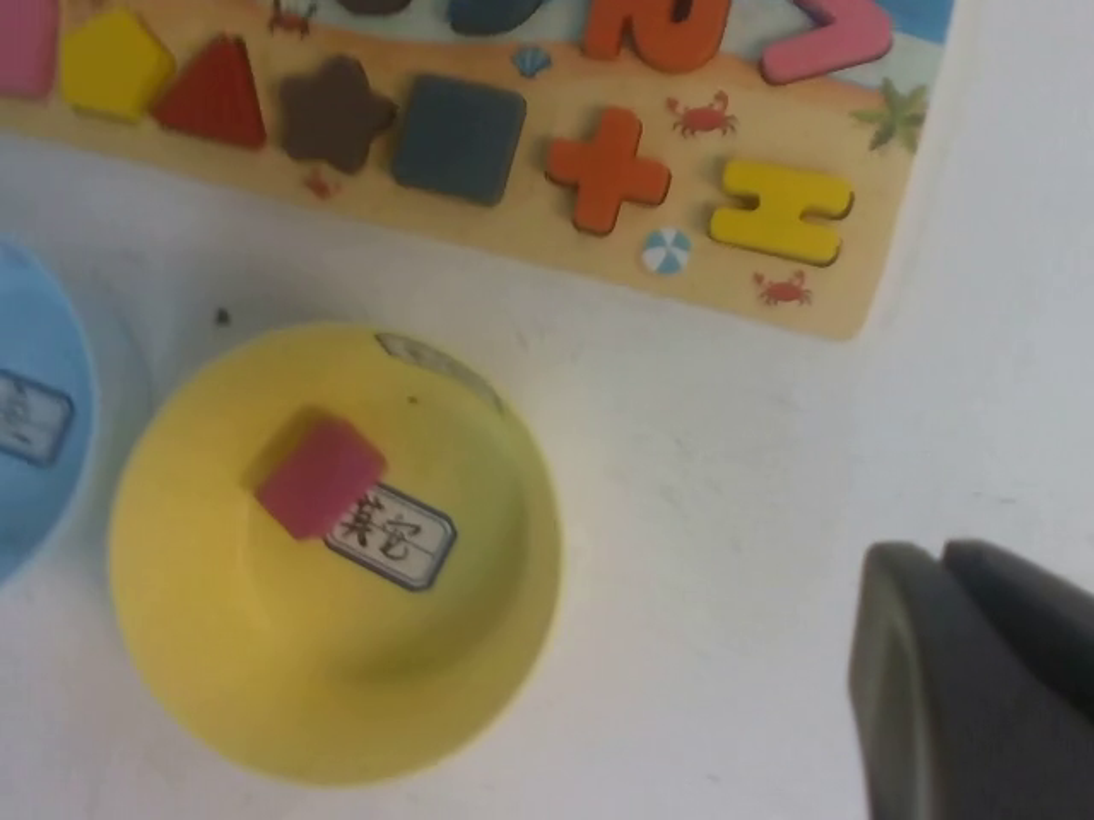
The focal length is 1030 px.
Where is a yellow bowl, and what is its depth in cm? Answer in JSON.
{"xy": [305, 656], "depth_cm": 30.6}
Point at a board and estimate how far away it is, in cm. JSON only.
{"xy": [670, 217], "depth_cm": 28.9}
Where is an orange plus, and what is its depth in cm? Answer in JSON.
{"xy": [605, 169], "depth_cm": 28.7}
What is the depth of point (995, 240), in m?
0.276
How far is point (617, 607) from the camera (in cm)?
29.3
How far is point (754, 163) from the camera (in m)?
0.279
